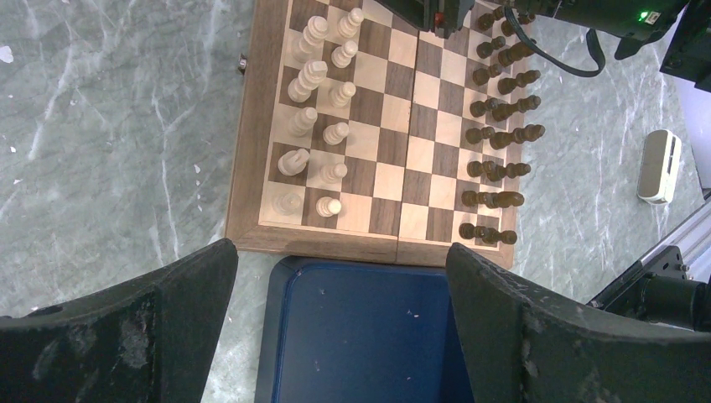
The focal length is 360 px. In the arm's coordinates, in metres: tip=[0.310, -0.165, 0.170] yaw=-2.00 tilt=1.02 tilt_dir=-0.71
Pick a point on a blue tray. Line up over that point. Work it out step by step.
Blue tray: pixel (361, 340)
Going straight down, the gripper lands at: (272, 237)
Offset right in the picture ≈ 0.088 m
Offset up in the picture ≈ -0.095 m
Picture right, in the arm's axes = (cos(yaw), sin(yaw)) = (cos(-2.00), sin(-2.00)) = (-0.416, -0.909)
Picture up, in the arm's axes = (-sin(yaw), cos(yaw)) = (0.909, -0.416)
Move = offset right * picture right + offset up * picture up = 0.088 * (-0.416, -0.909) + (-0.095) * (0.909, -0.416) = (-0.123, -0.040) m
Target = tip + move = (0.310, -0.165) + (-0.123, -0.040) = (0.187, -0.205) m
Length of the move = sqrt((-0.123)^2 + (-0.040)^2) = 0.129 m
Lined up before moving (within 0.02 m)? 0.129 >= 0.02, so no
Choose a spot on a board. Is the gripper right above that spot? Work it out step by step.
Board: pixel (406, 153)
Going straight down, the gripper lands at: (272, 237)
Offset right in the picture ≈ 0.118 m
Offset up in the picture ≈ 0.075 m
Picture right, in the arm's axes = (cos(yaw), sin(yaw)) = (cos(-2.00), sin(-2.00)) = (-0.416, -0.909)
Picture up, in the arm's axes = (-sin(yaw), cos(yaw)) = (0.909, -0.416)
Move = offset right * picture right + offset up * picture up = 0.118 * (-0.416, -0.909) + 0.075 * (0.909, -0.416) = (0.019, -0.138) m
Target = tip + move = (0.310, -0.165) + (0.019, -0.138) = (0.329, -0.303) m
Length of the move = sqrt(0.019^2 + (-0.138)^2) = 0.139 m
Lined up (within 0.02 m)? 0.139 >= 0.02, so no
